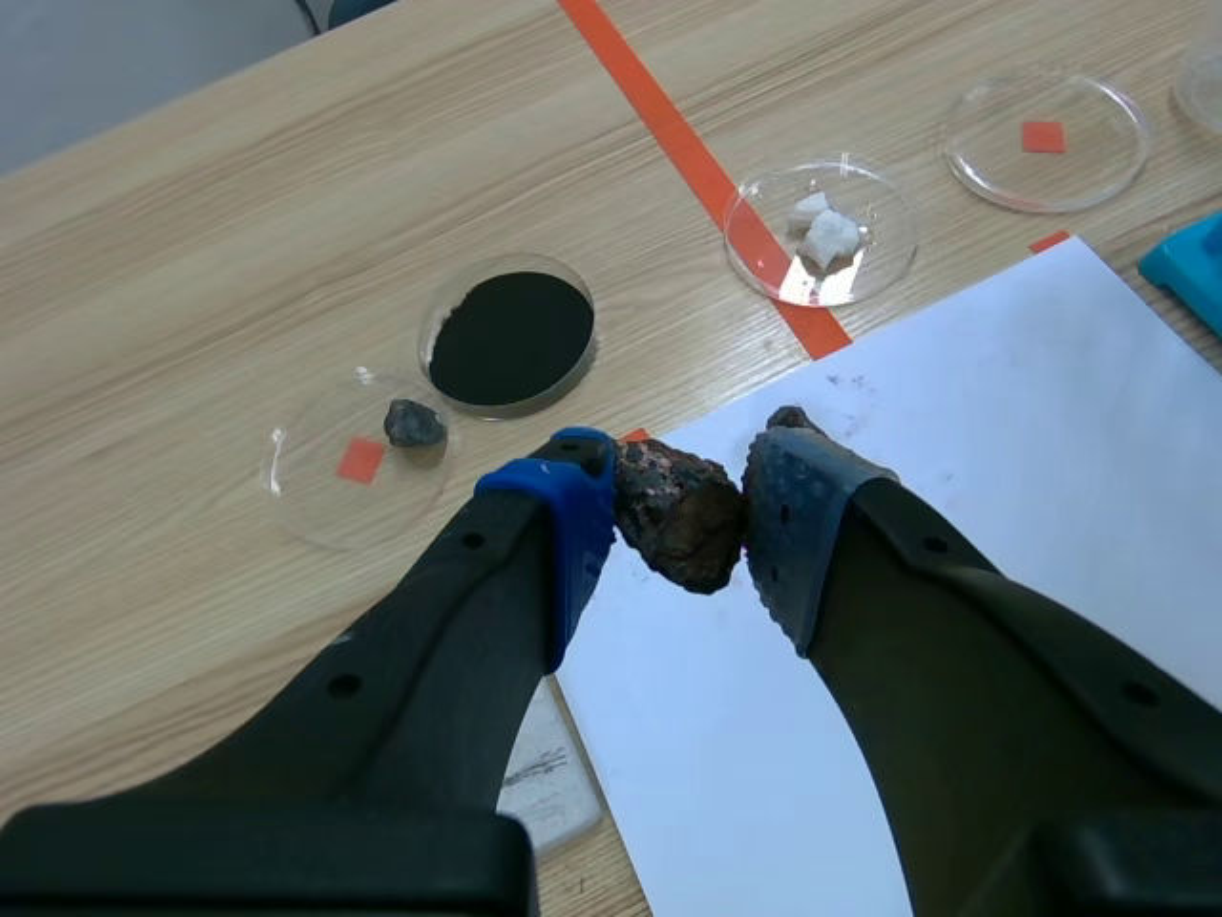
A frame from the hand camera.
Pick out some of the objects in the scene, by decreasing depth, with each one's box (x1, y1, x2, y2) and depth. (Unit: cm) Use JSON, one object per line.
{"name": "clear petri dish", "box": [724, 153, 918, 308], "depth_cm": 36.9}
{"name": "petri dish with black powder", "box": [418, 254, 596, 418], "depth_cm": 36.6}
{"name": "clear petri dish", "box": [943, 69, 1151, 212], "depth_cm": 36.3}
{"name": "white rock", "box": [787, 193, 829, 233], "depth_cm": 36.0}
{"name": "clear petri dish", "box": [263, 367, 454, 548], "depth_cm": 35.3}
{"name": "white rock", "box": [798, 208, 861, 269], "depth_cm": 34.8}
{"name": "dark gray rock", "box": [384, 399, 447, 447], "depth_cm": 34.2}
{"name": "white paper sheet", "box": [559, 241, 1222, 917], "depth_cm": 31.1}

